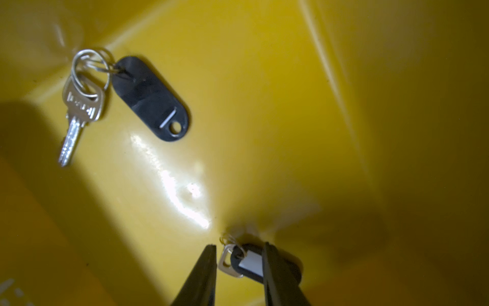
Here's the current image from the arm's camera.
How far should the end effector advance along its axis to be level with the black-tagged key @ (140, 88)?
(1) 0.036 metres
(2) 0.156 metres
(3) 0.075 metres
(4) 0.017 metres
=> 1
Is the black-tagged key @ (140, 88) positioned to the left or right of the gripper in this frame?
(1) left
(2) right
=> 1
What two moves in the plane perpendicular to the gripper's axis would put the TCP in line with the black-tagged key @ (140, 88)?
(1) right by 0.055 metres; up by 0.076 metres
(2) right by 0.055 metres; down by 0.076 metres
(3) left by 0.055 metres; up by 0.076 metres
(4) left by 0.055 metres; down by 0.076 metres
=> 3
